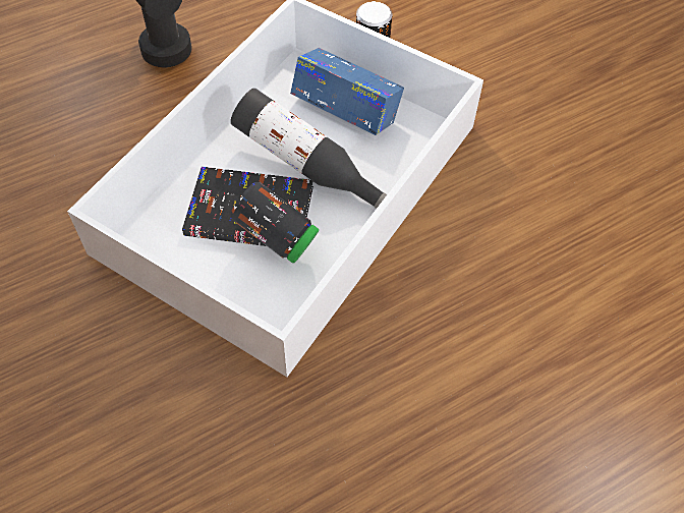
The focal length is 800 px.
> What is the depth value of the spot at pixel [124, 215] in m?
1.33
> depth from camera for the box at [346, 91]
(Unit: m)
1.41
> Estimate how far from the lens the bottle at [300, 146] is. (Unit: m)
1.33
